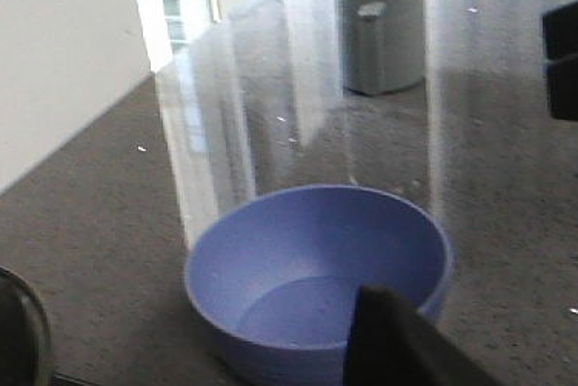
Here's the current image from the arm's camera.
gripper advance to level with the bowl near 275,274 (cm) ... 31.9
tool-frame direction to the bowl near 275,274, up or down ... down
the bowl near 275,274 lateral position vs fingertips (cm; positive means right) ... 5.9
